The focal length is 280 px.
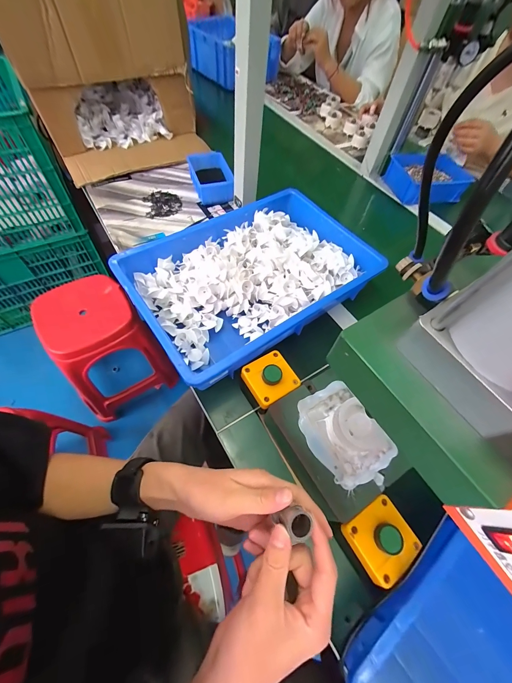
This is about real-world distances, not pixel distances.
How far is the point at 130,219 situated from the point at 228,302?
35.6 cm

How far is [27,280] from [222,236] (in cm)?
103.5

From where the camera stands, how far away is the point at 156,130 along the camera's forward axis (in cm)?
79.3

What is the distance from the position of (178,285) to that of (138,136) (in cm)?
58.9

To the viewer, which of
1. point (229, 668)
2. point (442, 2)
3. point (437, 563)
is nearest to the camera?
point (229, 668)

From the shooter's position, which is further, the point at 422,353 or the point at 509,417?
the point at 422,353

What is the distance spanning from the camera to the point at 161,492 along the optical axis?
283 mm

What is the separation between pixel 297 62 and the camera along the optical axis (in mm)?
1160

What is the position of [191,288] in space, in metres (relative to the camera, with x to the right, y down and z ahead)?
(-0.118, -0.096, 0.504)

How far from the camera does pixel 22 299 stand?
119.7cm

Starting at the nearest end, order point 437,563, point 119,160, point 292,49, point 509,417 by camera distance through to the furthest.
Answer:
1. point 509,417
2. point 437,563
3. point 119,160
4. point 292,49

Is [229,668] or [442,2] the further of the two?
[442,2]

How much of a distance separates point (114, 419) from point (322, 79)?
1683mm

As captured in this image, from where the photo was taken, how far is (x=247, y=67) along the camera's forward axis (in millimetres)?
448

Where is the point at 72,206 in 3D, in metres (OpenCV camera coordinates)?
(-0.669, -0.494, 1.007)

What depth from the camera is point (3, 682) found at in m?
0.190

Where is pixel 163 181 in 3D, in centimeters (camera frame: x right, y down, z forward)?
(-24.6, -42.7, 73.7)

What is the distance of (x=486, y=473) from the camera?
147 millimetres

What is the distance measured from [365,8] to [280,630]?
66.49 inches

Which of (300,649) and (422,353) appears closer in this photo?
(422,353)

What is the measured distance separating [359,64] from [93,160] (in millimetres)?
1112

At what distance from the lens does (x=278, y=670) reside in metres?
0.202

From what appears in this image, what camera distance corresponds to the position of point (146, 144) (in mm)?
802
